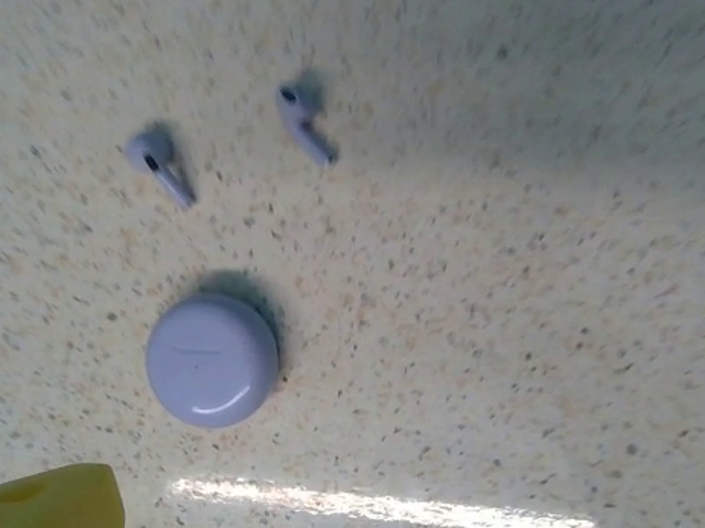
<question>lateral offset of the lavender case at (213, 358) from the gripper fingers? Roughly is fine.</question>
<answer>That's 3 inches left.</answer>
<question>Tell me the distance from the viewpoint to the lavender case. Roughly is fine.</question>
<answer>I'd estimate 8 inches.</answer>
